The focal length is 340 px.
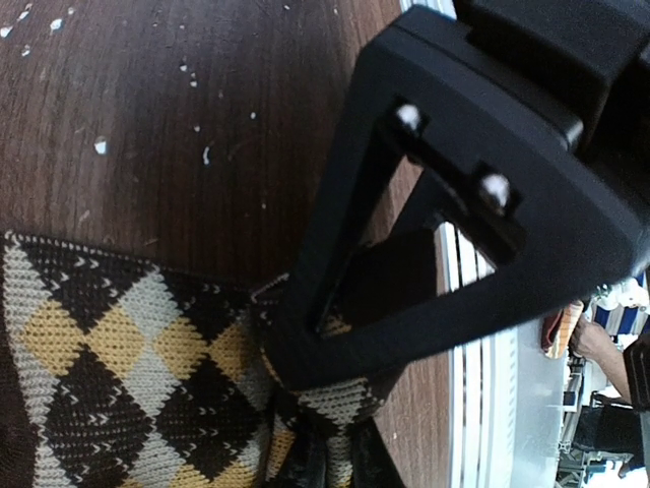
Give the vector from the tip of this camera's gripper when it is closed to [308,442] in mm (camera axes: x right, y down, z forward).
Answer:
(-7, -6, -17)

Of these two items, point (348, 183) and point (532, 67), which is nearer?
point (532, 67)

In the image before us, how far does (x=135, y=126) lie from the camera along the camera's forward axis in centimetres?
7.5

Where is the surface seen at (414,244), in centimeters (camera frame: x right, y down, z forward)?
(2.1, -0.3, 8.7)

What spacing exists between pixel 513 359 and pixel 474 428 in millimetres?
88

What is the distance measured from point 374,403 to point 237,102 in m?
0.10

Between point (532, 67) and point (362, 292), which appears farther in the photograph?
point (362, 292)

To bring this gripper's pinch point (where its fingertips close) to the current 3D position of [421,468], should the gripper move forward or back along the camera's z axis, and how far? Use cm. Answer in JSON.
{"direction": "forward", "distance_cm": 6.0}

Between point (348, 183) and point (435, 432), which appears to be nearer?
point (348, 183)

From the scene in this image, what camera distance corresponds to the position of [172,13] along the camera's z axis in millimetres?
82

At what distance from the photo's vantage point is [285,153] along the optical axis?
11.1 cm

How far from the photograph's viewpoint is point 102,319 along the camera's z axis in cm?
6.1

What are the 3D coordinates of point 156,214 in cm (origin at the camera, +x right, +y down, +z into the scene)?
(-4.5, -1.0, 7.9)

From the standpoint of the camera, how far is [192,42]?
0.09m

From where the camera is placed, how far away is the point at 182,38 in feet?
0.28

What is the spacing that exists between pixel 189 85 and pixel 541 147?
0.302 ft

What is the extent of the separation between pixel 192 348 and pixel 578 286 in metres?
0.08

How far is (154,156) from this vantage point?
0.08 metres

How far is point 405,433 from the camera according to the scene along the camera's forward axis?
14.5cm

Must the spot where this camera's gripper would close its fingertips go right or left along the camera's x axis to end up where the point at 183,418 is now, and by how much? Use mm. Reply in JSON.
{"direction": "left", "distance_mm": 38}

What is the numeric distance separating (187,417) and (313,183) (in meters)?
0.09

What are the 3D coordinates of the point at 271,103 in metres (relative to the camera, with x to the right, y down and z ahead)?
(-0.021, -0.052, 0.108)

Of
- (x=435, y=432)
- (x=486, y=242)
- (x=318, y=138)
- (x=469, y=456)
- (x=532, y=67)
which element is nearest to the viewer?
(x=532, y=67)

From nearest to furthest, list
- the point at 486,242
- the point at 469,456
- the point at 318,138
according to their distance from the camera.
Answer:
the point at 486,242 < the point at 318,138 < the point at 469,456

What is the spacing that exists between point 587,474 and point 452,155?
139.25 inches

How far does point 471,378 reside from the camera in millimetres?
201

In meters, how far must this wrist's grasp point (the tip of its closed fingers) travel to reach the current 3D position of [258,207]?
0.07
